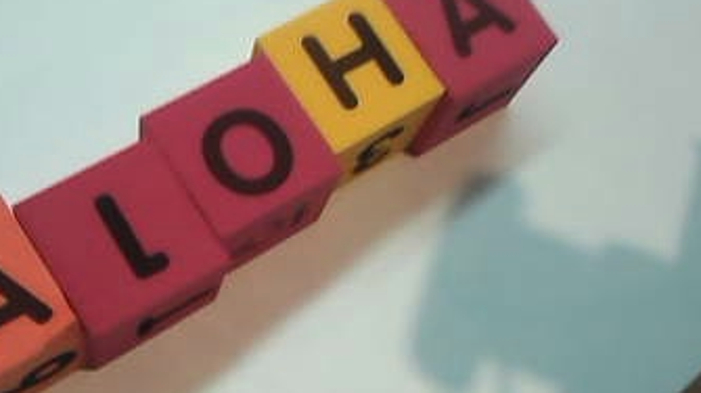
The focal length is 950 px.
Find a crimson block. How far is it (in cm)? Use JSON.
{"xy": [126, 245], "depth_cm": 30.1}
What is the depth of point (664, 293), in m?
0.387
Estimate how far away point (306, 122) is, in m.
0.322
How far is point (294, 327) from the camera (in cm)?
35.6
